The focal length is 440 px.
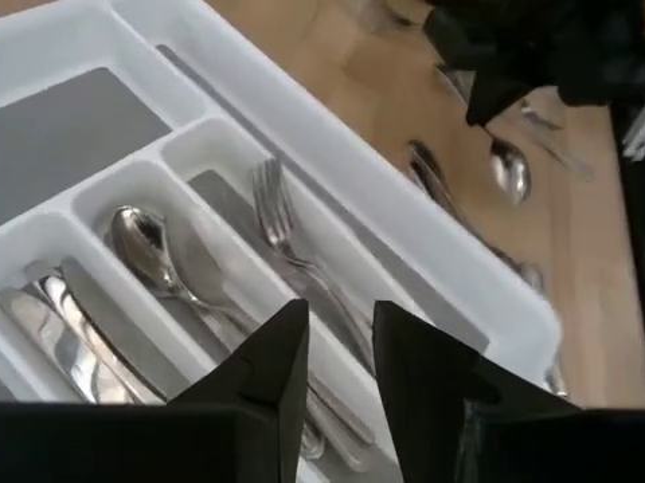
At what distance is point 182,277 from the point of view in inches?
9.33

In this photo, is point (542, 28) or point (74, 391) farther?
point (542, 28)

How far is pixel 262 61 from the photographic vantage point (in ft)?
1.055

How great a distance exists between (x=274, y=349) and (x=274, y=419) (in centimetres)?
2.0

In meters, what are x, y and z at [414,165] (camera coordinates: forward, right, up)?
(0.393, 0.080, 0.067)

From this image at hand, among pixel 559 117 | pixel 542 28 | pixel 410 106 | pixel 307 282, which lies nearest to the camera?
pixel 307 282

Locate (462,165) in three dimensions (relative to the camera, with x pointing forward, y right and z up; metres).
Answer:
(0.419, 0.130, 0.071)

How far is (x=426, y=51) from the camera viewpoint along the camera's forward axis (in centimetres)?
49.2

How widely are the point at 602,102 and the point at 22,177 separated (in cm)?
39.6

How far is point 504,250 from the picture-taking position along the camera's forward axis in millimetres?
382

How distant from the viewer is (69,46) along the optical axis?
0.298 meters

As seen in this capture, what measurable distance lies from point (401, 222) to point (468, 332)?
94 mm

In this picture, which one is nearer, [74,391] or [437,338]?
[437,338]

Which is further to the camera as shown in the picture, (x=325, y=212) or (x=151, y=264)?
(x=325, y=212)

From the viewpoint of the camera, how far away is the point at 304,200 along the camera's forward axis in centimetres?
28.7

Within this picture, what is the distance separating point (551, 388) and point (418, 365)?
12.07 inches

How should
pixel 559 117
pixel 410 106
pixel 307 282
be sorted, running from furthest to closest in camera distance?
pixel 559 117 > pixel 410 106 > pixel 307 282

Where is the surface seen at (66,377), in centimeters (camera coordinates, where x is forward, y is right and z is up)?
(21.3, -13.2, -7.0)

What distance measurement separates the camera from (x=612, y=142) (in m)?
0.532

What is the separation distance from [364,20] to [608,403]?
0.425 metres

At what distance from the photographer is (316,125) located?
32.2 cm

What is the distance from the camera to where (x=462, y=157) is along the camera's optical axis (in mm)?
425

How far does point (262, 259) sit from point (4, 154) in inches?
7.17
